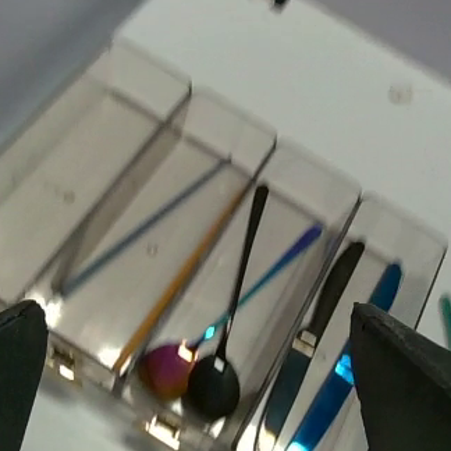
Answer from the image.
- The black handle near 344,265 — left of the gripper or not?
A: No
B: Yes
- A
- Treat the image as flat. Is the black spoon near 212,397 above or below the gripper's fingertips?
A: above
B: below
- B
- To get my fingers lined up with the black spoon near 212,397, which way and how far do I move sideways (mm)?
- 3 millimeters to the right
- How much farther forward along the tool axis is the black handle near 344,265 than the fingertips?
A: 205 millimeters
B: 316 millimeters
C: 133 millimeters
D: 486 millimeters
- A
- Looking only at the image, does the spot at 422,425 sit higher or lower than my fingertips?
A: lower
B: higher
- A
